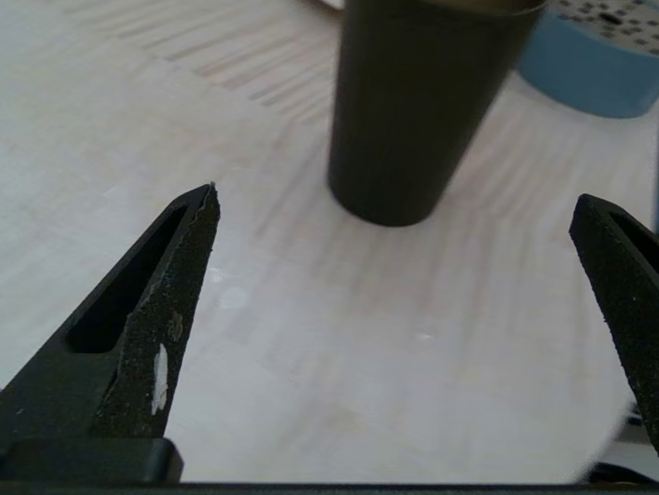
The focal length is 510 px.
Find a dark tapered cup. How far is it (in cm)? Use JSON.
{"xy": [399, 104], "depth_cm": 20.3}
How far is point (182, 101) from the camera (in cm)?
28.9
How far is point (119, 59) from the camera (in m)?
0.308
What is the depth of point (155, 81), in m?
0.297
